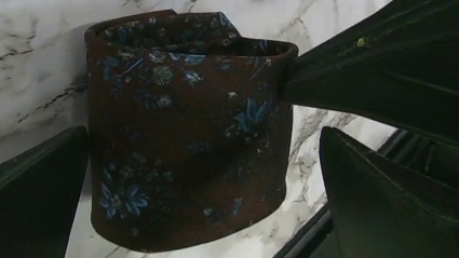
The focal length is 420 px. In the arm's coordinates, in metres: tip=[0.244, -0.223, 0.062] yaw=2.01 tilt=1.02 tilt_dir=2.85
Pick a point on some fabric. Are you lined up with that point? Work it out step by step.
Fabric: at (190, 123)
Spot straight below the gripper: (200, 136)
Gap right in the picture ≈ -0.010 m
Gap up in the picture ≈ 0.008 m
Picture right, in the arm's axes = (cos(yaw), sin(yaw)) = (cos(2.01), sin(2.01)) = (-0.425, 0.905)
Picture up, in the arm's axes = (-sin(yaw), cos(yaw)) = (-0.905, -0.425)
Move = gap right * picture right + gap up * picture up = -0.010 * (-0.425, 0.905) + 0.008 * (-0.905, -0.425) = (-0.003, -0.012) m
New position = tip + move = (0.244, -0.223) + (-0.003, -0.012) = (0.241, -0.235) m
Length of the move = sqrt((-0.003)^2 + (-0.012)^2) = 0.012 m
Lined up (within 0.02 m)? 0.012 < 0.02, so yes
